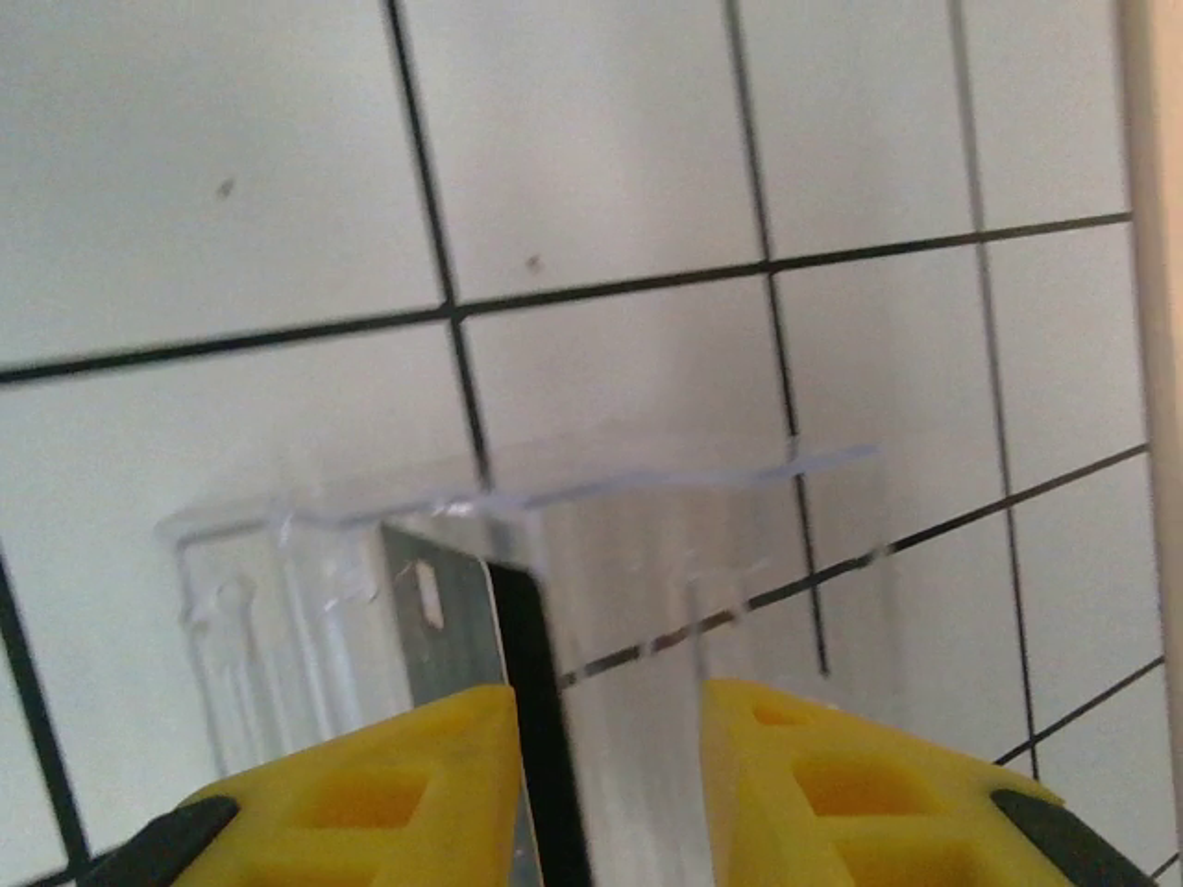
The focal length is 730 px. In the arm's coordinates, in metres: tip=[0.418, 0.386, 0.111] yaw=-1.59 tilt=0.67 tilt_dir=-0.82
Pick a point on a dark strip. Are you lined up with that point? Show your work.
Dark strip: at (30, 693)
Spot straight below the gripper: (422, 599)
Offset right in the picture ≈ -0.076 m
Offset up in the picture ≈ -0.011 m
Picture right, in the arm's axes = (cos(yaw), sin(yaw)) = (cos(-1.59), sin(-1.59)) = (-0.019, -1.000)
Picture up, in the arm's axes = (-sin(yaw), cos(yaw)) = (1.000, -0.019)
Move = offset right × picture right + offset up × picture up = -0.076 × (-0.019, -1.000) + (-0.011) × (1.000, -0.019) = (-0.010, 0.076) m
New position = tip + move = (0.418, 0.386) + (-0.010, 0.076) = (0.408, 0.462) m
Distance to move = √((-0.010)² + 0.076²) = 0.077 m
Lined up (within 0.02 m)? 0.077 ≥ 0.02, so no
